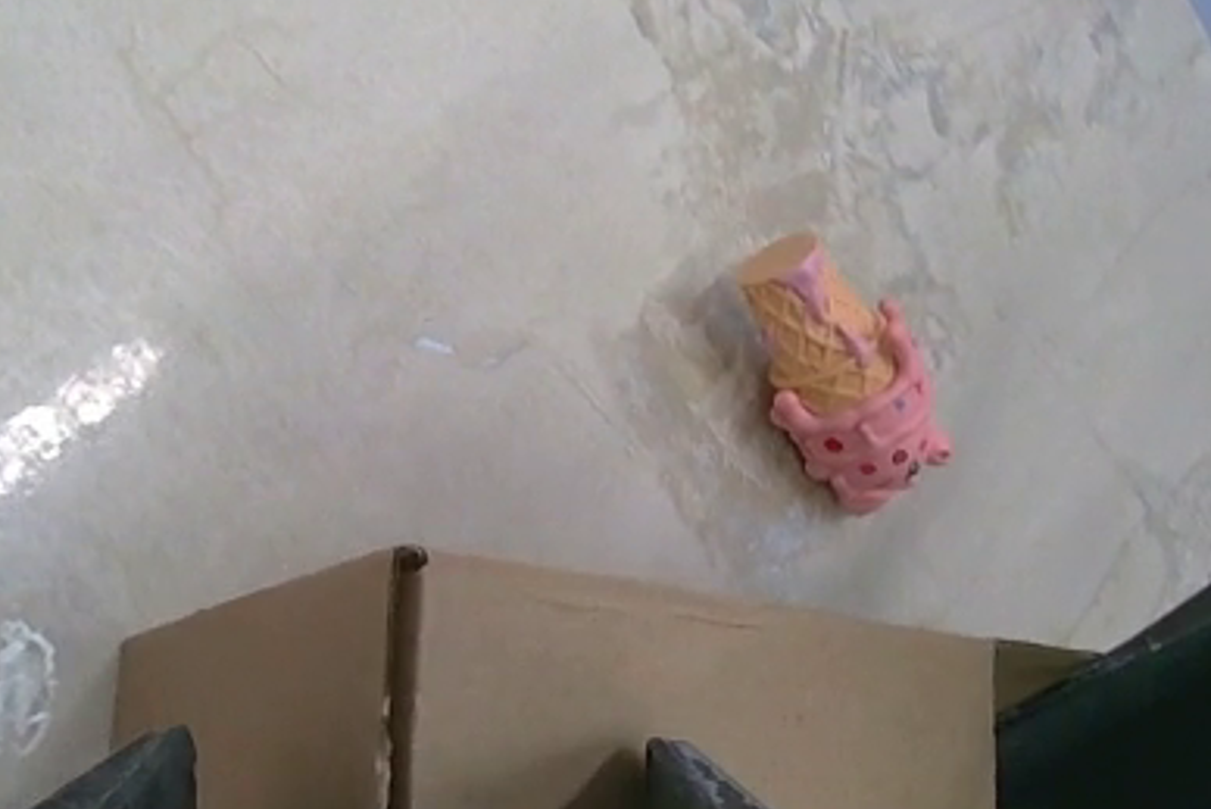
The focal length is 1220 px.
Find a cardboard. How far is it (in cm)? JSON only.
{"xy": [422, 723], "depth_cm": 13.1}
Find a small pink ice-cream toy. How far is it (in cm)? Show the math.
Location: (853, 392)
Edge pixels: (781, 245), (895, 495)
Span in the image = sqrt((895 - 781)^2 + (495 - 245)^2) = 275 px
Physical span: about 7.0 cm
Depth = focal length * physical span / span in the image = 1220 * 7.0 / 275 = 31.1 cm
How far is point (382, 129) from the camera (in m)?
0.268
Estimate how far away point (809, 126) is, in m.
0.351
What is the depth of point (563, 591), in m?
0.145
